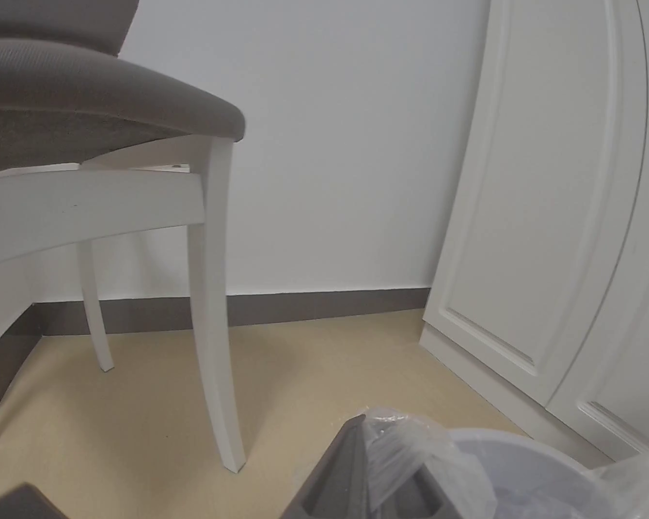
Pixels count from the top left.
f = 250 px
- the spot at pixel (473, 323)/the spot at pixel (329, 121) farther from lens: The spot at pixel (329, 121)
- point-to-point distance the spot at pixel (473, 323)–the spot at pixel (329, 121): 620 mm
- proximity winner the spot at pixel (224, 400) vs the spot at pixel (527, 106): The spot at pixel (224, 400)
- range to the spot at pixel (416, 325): 816 mm
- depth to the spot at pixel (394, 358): 617 mm
